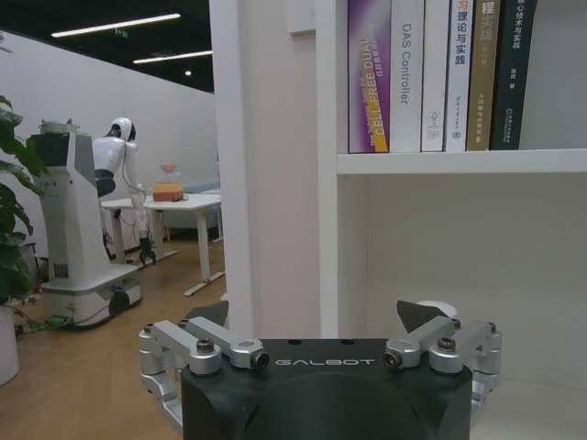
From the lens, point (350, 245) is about 42.0 cm away.
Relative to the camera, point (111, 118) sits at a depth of 370.8 cm.
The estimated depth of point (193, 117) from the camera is 494.1 cm.
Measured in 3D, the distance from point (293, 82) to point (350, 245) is 30.1 cm.
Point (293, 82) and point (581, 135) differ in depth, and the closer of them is point (581, 135).
